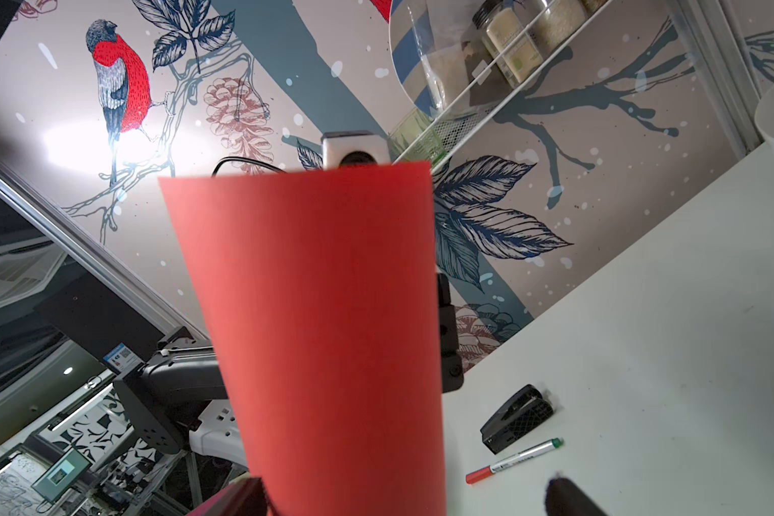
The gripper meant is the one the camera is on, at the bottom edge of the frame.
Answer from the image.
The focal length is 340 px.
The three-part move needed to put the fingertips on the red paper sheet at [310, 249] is 19 millimeters to the left, 66 millimeters up and 1 millimeter forward.
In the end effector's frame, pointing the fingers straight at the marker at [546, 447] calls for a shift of 182 millimeters to the right and 263 millimeters down.
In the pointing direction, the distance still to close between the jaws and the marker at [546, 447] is 249 millimeters.
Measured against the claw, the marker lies right.
